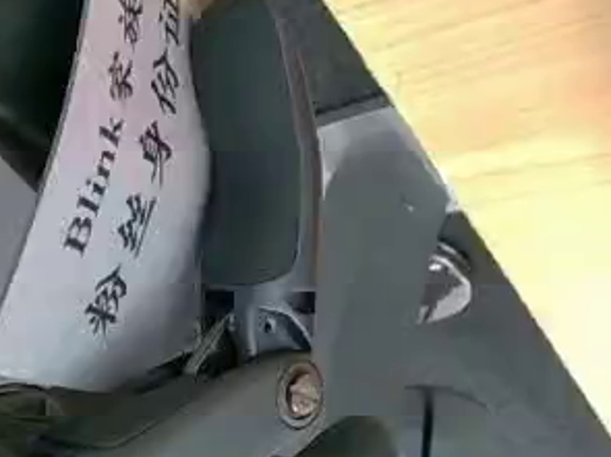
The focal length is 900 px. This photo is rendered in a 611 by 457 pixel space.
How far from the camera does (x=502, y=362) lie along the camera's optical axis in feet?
6.843

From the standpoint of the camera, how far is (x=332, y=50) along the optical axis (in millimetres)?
1305

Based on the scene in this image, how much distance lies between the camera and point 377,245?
1.335 meters

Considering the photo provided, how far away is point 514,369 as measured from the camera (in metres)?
2.103

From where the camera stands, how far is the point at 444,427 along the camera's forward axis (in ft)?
8.021

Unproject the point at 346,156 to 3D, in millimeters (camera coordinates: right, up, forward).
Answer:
(61, 115, 1433)

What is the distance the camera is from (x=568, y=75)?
0.252 m

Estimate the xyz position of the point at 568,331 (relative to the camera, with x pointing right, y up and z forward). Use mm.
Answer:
(103, -41, 370)

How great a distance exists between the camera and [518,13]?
0.778ft

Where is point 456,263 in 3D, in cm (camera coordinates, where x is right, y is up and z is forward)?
(27.7, -6.6, 171.8)

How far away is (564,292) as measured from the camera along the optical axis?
0.344 meters

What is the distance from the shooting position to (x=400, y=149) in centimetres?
143.6
